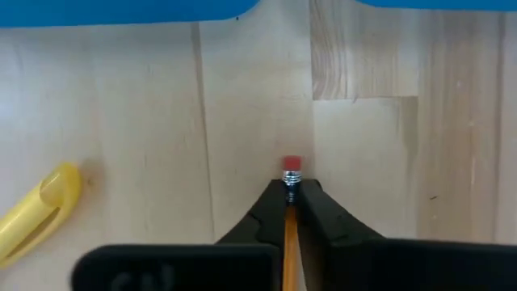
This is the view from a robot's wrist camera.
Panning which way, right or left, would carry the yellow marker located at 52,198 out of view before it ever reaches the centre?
right
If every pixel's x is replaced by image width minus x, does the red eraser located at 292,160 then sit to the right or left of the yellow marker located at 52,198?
left
